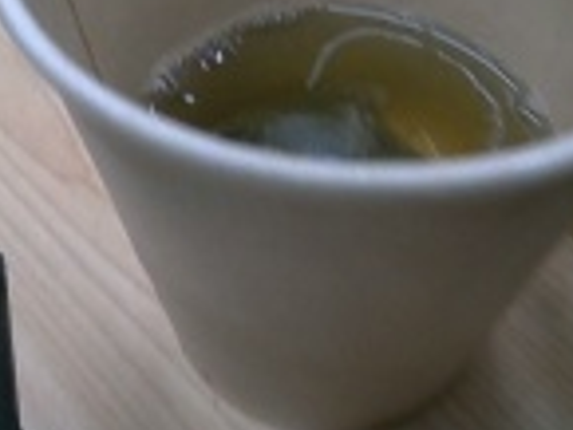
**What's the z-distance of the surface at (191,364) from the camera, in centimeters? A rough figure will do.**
14

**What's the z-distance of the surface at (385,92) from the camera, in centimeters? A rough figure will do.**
12

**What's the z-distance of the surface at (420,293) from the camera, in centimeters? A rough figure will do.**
9

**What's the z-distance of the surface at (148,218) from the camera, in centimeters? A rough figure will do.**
9

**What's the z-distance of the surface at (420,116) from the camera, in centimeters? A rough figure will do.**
12

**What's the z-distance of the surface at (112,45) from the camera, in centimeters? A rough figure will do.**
12

